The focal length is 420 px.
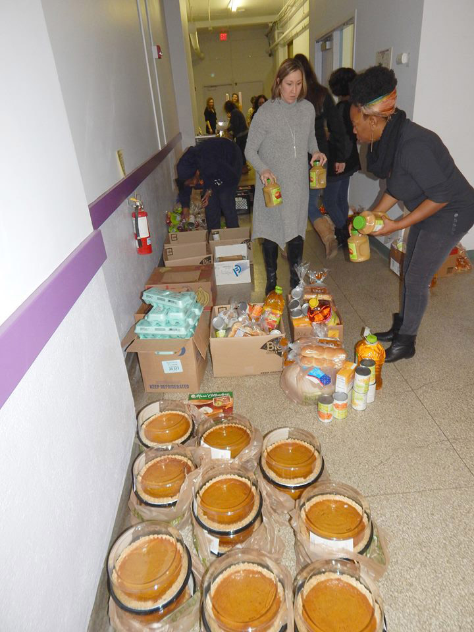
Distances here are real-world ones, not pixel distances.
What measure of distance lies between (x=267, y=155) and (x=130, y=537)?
89.0 inches

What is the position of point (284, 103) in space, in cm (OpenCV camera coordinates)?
(29, -130, 257)

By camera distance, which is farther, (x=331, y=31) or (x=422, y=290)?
(x=331, y=31)

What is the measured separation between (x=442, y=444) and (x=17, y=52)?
1.99 metres

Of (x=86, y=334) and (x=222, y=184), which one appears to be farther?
(x=222, y=184)

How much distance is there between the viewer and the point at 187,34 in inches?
303

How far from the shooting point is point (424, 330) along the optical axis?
2648mm

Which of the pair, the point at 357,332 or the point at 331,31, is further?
the point at 331,31

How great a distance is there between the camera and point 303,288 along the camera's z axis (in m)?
2.62

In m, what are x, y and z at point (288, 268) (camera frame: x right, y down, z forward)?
(0.46, -0.43, 3.78)

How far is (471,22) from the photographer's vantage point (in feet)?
9.64

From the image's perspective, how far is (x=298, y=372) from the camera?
210 centimetres

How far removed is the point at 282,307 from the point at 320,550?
1.47 metres

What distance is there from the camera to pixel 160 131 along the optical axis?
4254mm

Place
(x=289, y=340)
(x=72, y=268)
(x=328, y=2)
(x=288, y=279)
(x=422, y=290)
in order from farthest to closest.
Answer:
(x=328, y=2), (x=288, y=279), (x=289, y=340), (x=422, y=290), (x=72, y=268)

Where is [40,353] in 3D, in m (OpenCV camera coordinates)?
(-0.47, 0.09, 1.00)

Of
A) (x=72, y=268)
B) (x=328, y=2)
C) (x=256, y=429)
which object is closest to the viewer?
(x=72, y=268)

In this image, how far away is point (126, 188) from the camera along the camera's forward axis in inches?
97.5

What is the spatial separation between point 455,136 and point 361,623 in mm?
3392

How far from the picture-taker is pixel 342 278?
11.5 ft

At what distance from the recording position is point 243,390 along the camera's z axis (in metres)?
2.23

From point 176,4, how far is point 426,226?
210 inches

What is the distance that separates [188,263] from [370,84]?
1880 millimetres
